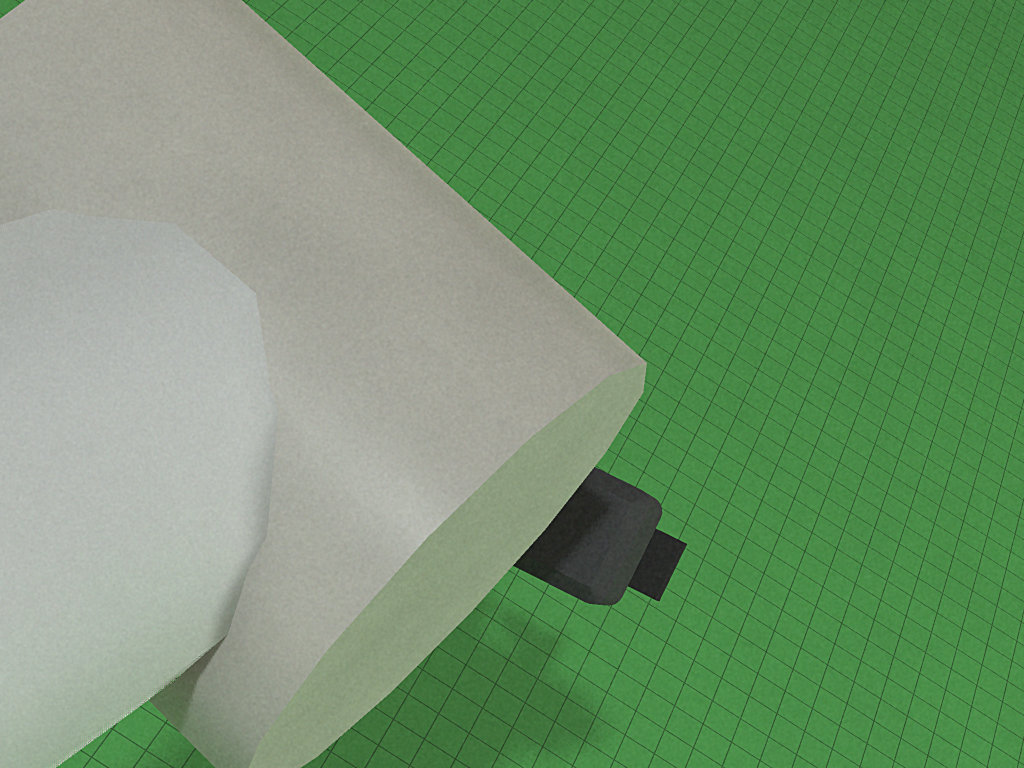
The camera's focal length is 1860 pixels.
From the lens, point (x=540, y=414) is about 0.270 meters away.
In this image, the depth of point (x=263, y=630) is roughly 0.265 meters.
The distance from the camera to point (x=129, y=447) is 0.239 meters.
